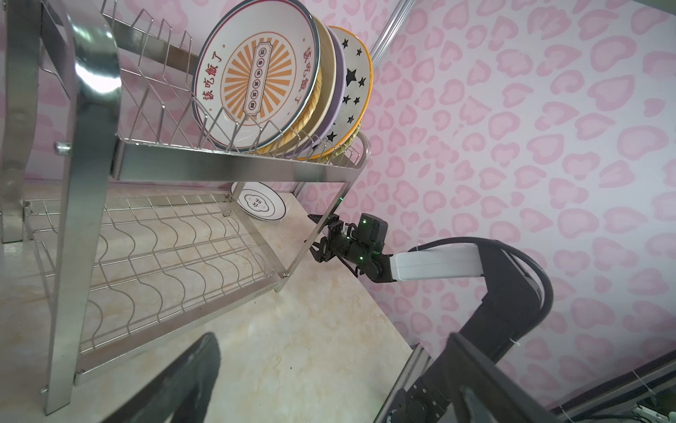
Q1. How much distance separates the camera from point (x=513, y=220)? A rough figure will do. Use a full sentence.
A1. The camera sees point (x=513, y=220) at a depth of 648 mm.

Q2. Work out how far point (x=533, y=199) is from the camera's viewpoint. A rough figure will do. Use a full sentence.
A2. Point (x=533, y=199) appears at a camera distance of 622 mm.

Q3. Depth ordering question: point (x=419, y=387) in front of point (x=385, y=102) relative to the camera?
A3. yes

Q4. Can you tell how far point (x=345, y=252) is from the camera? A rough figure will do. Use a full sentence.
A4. The range from the camera to point (x=345, y=252) is 603 mm.

